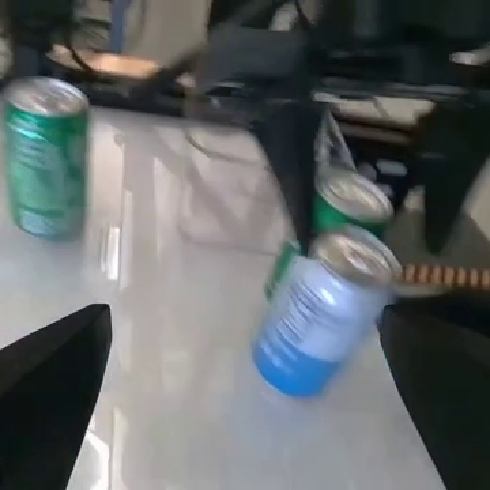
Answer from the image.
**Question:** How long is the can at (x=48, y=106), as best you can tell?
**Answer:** 13.0 centimetres.

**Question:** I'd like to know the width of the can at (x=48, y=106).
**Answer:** About 6.0 centimetres, judging by the image.

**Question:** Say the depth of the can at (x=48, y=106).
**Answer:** Its depth is about 32.5 centimetres.

